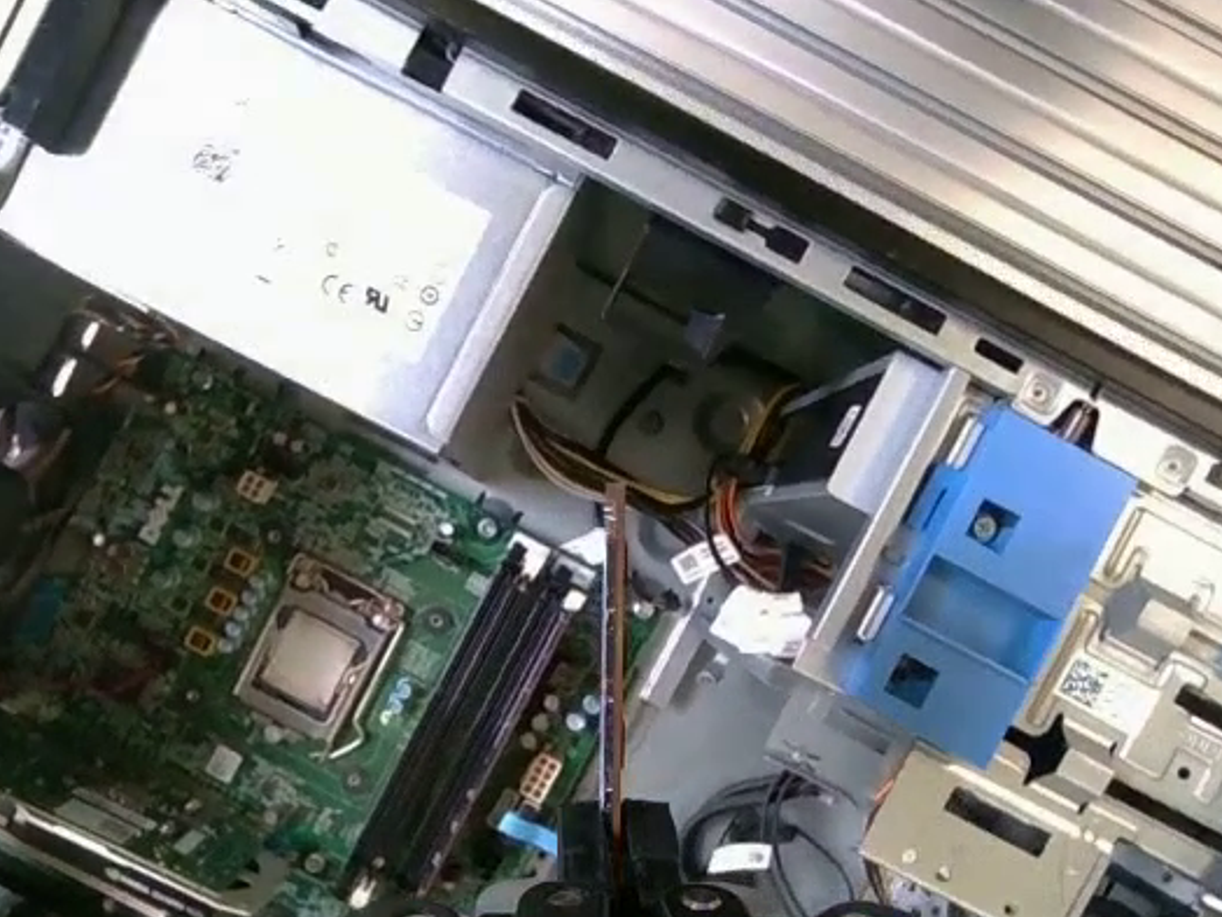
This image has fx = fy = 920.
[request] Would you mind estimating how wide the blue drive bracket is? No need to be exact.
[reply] about 5 centimeters
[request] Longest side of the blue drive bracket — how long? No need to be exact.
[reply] about 8 centimeters
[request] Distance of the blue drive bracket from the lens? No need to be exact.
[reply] about 23 centimeters
